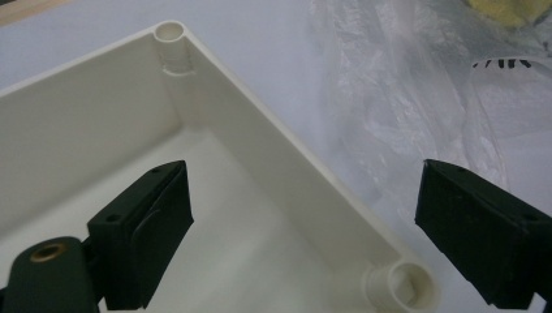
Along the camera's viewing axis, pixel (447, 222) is 81 millimeters out.
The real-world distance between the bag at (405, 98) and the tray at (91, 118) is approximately 246 millimeters.
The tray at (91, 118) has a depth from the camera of 169 millimeters.
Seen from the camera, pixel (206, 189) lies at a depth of 201 millimeters.
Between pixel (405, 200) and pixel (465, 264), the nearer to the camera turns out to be pixel (465, 264).
